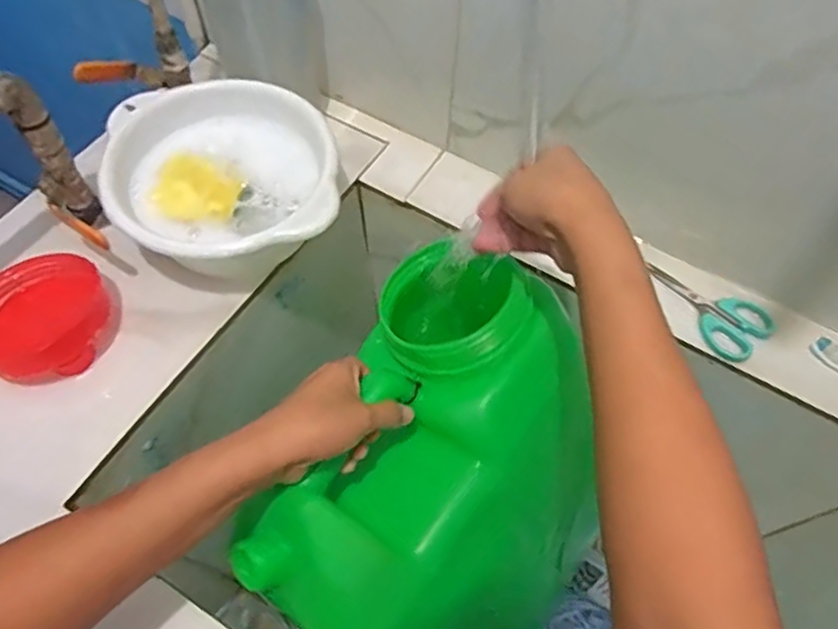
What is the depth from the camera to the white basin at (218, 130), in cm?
57.4
